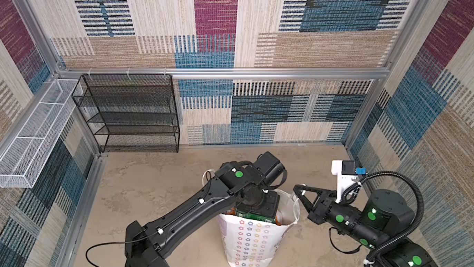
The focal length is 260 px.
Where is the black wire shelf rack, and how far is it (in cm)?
(124, 112), 112.6 cm
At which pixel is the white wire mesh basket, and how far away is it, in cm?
(20, 166), 71.2 cm
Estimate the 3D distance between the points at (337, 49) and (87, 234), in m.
1.129
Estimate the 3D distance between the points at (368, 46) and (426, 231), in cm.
65.6
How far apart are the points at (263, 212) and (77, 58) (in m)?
0.835
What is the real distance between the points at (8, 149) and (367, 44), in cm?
117.6
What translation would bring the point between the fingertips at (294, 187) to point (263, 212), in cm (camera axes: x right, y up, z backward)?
-6.8, -6.7, -3.2
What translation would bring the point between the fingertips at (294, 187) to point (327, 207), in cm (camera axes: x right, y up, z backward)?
3.7, -3.5, 9.9
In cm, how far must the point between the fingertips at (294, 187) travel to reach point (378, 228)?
20.0
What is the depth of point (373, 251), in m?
0.482
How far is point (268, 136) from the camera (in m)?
1.261
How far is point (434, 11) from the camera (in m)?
0.790
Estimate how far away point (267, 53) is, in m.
0.945
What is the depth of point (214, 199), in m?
0.509
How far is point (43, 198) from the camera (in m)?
0.873
